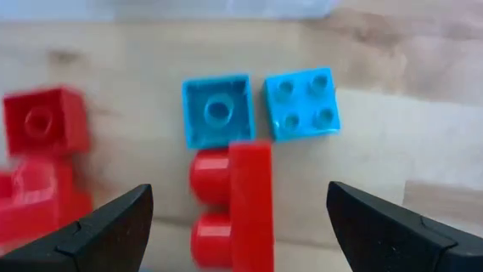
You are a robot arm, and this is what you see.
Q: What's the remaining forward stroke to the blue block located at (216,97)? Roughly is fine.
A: Around 4cm.
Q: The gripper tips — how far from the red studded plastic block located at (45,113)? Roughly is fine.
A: Around 11cm.
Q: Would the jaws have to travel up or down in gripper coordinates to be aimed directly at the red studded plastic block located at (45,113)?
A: Up.
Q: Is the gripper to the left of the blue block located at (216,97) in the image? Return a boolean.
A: False
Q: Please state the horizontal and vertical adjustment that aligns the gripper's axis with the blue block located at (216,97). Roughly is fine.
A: 1cm to the left, 3cm up.
